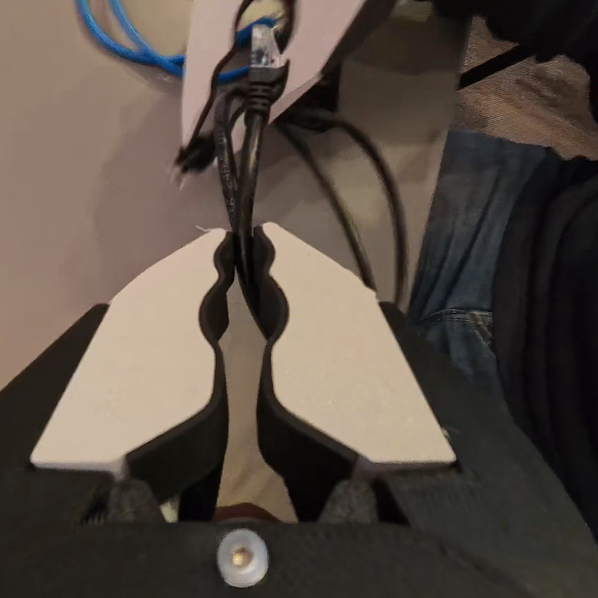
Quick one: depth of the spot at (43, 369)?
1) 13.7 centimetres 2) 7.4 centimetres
2
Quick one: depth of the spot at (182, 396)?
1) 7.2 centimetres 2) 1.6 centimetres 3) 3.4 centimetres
1
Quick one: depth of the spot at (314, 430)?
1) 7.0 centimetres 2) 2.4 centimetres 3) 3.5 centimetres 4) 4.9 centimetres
1
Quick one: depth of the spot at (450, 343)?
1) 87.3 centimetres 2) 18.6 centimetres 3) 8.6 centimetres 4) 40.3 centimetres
4
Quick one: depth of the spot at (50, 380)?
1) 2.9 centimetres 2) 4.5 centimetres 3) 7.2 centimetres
3
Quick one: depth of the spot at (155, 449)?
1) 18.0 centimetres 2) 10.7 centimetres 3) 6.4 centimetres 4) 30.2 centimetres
3
